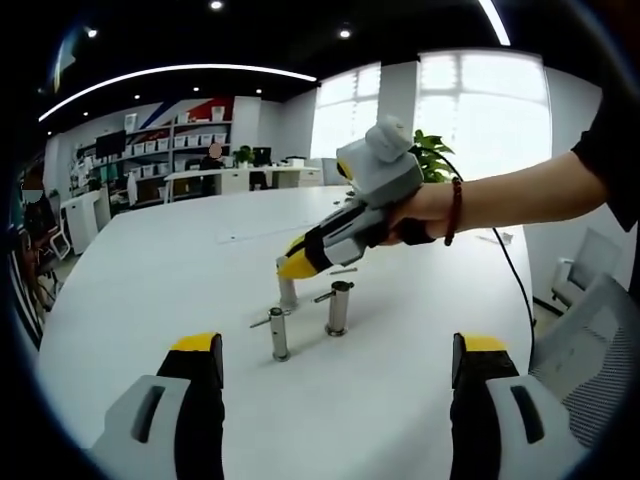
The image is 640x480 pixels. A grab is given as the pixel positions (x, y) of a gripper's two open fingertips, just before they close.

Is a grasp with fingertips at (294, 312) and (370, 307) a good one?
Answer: Yes

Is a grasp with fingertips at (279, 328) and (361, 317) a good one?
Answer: No

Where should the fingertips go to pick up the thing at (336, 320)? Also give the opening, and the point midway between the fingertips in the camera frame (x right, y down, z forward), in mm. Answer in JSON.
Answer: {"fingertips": [[295, 314], [367, 302]], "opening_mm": 84, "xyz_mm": [1, 71, 222]}

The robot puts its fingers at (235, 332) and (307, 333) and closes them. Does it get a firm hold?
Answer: Yes

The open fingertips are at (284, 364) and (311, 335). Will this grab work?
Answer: No

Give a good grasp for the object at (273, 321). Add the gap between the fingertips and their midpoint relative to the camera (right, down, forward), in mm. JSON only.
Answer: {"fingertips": [[260, 348], [289, 323]], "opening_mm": 42, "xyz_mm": [-54, 85, 180]}

